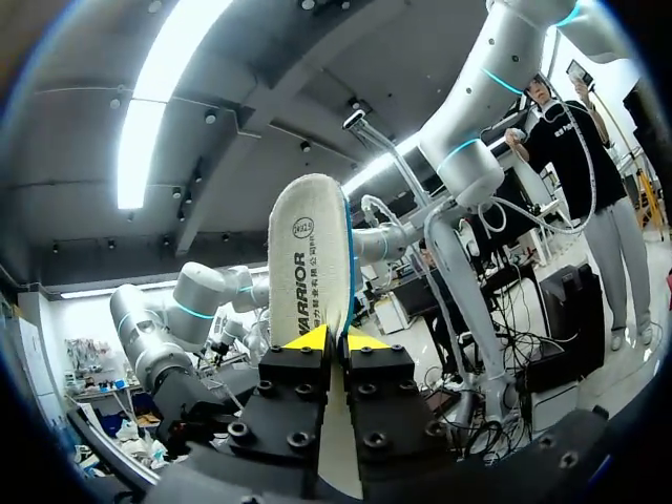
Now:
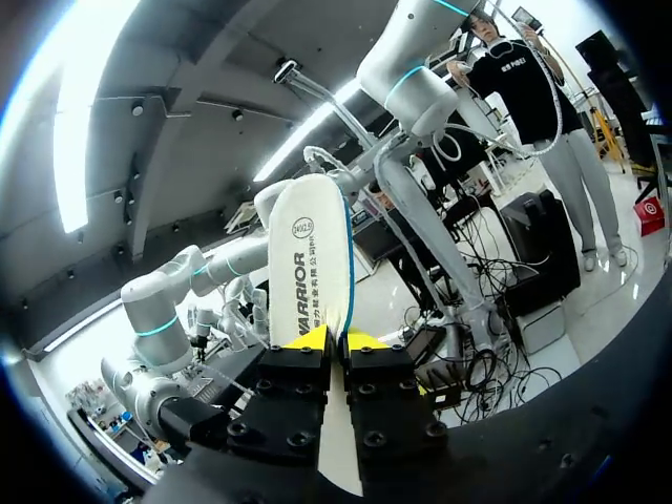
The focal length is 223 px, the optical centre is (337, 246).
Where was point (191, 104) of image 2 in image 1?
[263, 126]
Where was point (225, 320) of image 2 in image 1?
[251, 337]
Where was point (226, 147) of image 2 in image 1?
[289, 175]
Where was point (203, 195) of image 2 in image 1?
[258, 215]
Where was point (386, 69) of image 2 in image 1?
[443, 139]
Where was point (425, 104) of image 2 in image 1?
[473, 177]
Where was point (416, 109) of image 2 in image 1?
[464, 180]
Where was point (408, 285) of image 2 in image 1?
[437, 346]
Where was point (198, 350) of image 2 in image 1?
[217, 355]
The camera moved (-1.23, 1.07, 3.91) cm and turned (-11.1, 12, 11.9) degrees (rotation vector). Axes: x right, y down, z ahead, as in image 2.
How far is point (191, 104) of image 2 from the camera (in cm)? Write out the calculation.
Same point in image 1: (263, 126)
Lens distortion: too large to triangulate
Estimated depth: about 159.4 cm
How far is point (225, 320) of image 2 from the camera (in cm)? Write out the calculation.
Same point in image 1: (251, 337)
Lens distortion: too large to triangulate
Estimated depth: about 120.2 cm
